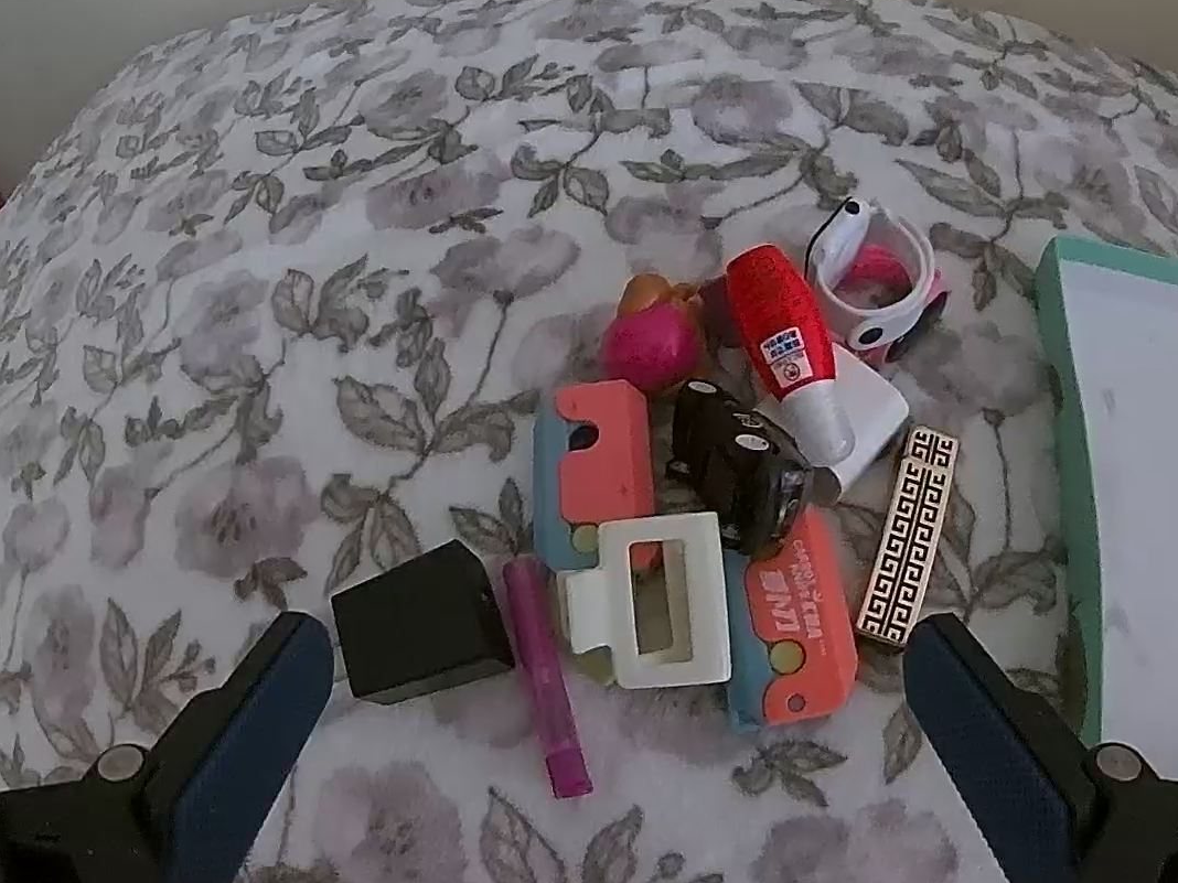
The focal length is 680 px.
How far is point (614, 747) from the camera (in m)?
0.202
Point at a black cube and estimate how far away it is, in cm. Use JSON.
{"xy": [417, 630], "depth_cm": 20.1}
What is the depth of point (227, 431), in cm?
28.0
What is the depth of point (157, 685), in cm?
22.4
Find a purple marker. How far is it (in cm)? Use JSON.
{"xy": [527, 580], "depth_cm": 21.5}
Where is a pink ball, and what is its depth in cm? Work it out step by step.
Pixel: (650, 346)
Endpoints: (603, 367), (698, 332)
Apparent size = √((698 − 603)² + (367 − 332)²) = 101 px
True size ≈ 3.6 cm
Depth = focal length × true size ÷ apparent size = 680 × 3.6 ÷ 101 = 24.2 cm
